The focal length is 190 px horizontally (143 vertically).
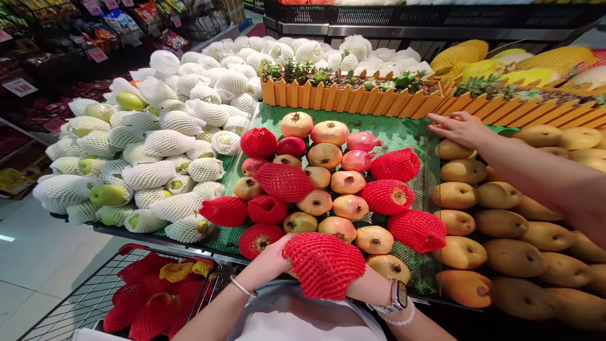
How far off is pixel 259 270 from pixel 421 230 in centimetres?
31.7

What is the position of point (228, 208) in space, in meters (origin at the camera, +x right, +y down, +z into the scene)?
(-0.159, 0.106, 0.383)

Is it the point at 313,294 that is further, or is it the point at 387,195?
the point at 387,195

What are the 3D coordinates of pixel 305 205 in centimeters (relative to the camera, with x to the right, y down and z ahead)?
(0.6, 10.7, 43.4)

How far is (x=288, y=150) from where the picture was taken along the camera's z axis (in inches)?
20.47

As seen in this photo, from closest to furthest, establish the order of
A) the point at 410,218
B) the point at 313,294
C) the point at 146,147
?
the point at 313,294 → the point at 410,218 → the point at 146,147

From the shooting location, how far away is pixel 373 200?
0.442 metres

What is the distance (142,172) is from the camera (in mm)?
437

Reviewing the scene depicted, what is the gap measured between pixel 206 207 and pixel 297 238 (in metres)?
0.214

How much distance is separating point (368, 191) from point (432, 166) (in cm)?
24.8

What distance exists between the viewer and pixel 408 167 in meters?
0.459

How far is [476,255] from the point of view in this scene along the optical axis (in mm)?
406

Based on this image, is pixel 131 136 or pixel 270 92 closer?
pixel 131 136

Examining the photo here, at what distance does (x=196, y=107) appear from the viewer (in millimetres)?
545

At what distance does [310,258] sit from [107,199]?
0.517 meters

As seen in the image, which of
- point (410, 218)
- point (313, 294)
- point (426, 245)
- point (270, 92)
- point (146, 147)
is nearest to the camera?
point (313, 294)

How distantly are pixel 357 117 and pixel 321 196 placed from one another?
0.392 m

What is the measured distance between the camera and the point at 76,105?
23.39 inches

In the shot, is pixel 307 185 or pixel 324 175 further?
pixel 324 175

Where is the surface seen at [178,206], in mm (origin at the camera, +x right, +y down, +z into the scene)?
(-310, 118, 435)

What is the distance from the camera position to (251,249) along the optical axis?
13.98 inches

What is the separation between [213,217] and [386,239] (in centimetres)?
36.6

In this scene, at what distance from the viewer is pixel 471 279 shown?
37.2 centimetres
